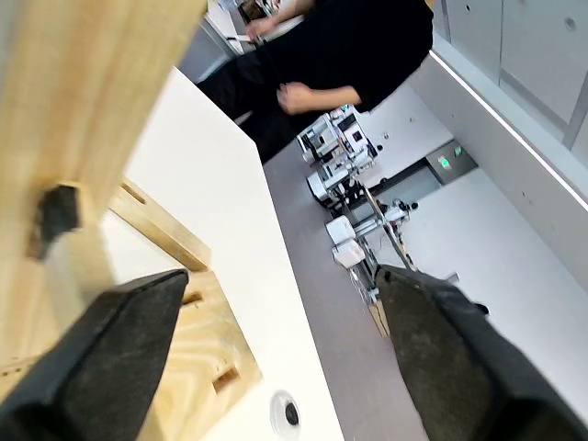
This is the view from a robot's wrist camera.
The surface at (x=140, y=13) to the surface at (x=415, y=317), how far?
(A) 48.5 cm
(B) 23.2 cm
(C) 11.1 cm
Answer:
(C) 11.1 cm
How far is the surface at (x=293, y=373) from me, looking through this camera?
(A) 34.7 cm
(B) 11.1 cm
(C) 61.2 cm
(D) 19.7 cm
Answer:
(A) 34.7 cm
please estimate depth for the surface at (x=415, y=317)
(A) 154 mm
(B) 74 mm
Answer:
(B) 74 mm
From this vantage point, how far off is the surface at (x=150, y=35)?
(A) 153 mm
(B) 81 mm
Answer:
(B) 81 mm
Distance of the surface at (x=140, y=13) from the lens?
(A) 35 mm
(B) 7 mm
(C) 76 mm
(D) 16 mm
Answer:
(C) 76 mm
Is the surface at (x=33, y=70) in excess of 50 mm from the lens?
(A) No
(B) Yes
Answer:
(B) Yes
